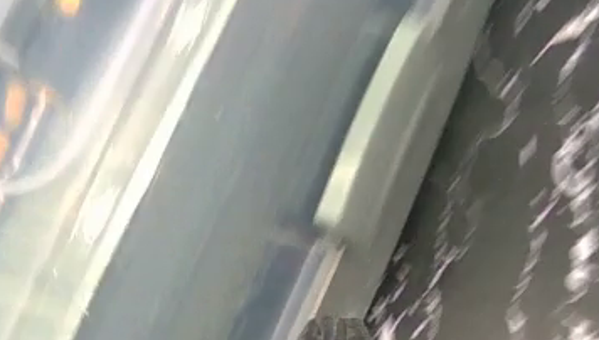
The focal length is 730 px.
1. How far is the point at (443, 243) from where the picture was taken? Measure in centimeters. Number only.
38.9
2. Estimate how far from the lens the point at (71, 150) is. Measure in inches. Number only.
9.4
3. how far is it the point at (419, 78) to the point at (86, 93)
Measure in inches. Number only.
5.3
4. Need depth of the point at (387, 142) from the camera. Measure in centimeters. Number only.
29.5
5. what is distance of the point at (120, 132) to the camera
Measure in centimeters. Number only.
23.5
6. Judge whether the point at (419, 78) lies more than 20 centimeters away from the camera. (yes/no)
Yes.
